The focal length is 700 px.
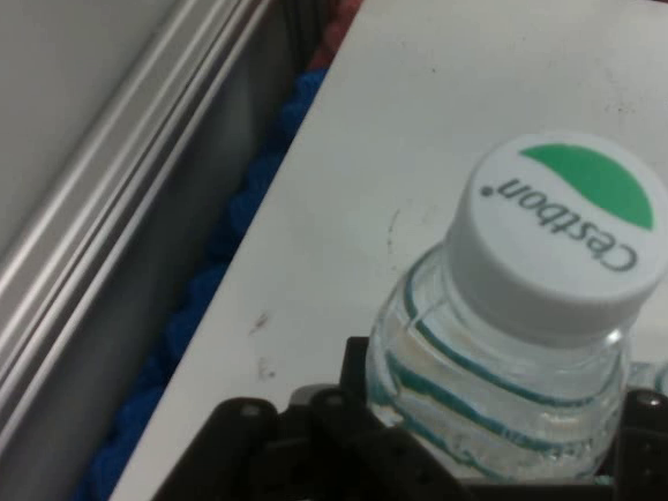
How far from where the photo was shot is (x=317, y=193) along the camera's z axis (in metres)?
0.549

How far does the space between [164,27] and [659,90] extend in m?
0.427

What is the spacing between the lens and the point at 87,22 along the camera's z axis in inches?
21.45

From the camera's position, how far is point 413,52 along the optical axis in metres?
0.615

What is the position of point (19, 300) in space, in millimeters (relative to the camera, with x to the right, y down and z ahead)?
(-228, 36, 512)

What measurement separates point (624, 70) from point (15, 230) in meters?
0.506

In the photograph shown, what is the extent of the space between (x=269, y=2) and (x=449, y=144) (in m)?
0.259

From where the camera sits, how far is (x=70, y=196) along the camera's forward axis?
0.548m

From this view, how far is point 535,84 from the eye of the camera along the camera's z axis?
586mm

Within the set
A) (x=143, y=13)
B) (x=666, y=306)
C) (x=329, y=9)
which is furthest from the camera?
(x=329, y=9)

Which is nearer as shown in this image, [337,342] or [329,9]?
[337,342]

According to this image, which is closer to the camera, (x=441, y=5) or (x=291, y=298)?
(x=291, y=298)

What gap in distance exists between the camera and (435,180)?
547 millimetres

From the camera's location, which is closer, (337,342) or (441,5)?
(337,342)

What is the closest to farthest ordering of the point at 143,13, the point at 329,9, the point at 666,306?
the point at 666,306 → the point at 143,13 → the point at 329,9

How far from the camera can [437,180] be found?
547 millimetres

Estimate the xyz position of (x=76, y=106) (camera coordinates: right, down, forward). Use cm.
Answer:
(-20.3, -11.4, 55.8)

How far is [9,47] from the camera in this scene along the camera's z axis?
0.478 meters

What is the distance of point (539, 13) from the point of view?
24.61 inches

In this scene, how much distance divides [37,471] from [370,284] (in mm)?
313

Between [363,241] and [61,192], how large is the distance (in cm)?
23.7

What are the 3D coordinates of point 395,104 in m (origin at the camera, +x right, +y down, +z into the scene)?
(0.052, -0.123, 0.587)

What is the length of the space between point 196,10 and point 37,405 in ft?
1.193
